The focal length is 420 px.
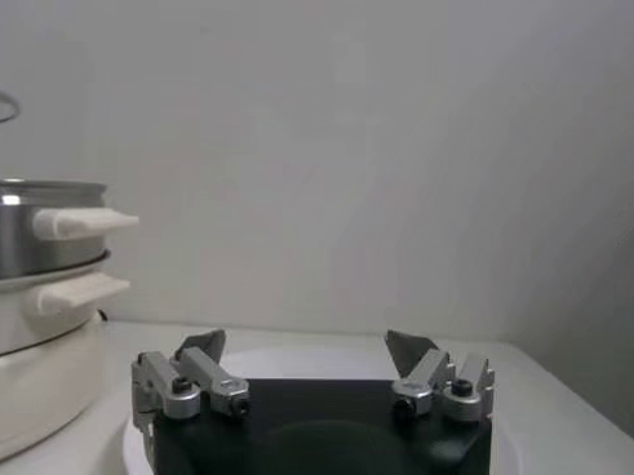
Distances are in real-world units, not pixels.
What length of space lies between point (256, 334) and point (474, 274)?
0.339m

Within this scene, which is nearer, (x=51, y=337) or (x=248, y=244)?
(x=51, y=337)

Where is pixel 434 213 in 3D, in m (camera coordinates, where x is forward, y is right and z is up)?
(0.635, 0.171, 0.035)

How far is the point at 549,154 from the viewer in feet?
2.024

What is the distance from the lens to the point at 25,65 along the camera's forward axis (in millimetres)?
641

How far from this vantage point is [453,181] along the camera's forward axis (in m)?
0.628

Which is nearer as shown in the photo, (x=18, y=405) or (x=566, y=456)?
(x=18, y=405)

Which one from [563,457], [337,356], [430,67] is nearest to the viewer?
[563,457]

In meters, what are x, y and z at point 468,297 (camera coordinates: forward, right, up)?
(0.647, 0.224, -0.090)

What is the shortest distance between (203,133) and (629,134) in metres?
0.605

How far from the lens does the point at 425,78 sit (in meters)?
0.612

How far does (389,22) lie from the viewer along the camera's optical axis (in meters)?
0.604

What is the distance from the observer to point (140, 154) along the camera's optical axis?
64.9 cm

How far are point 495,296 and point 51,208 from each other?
1.921 ft

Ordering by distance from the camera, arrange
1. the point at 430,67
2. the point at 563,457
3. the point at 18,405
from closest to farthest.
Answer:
the point at 18,405
the point at 563,457
the point at 430,67

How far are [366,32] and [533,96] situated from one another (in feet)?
0.821

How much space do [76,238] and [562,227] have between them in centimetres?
62.4

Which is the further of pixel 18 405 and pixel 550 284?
pixel 550 284

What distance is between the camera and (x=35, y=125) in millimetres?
652

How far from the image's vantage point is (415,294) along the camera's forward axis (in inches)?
25.59

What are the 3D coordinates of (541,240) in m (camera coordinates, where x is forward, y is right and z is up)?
(0.632, 0.323, -0.005)

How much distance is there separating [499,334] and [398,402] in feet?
1.860

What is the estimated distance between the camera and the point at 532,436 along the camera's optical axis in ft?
1.320
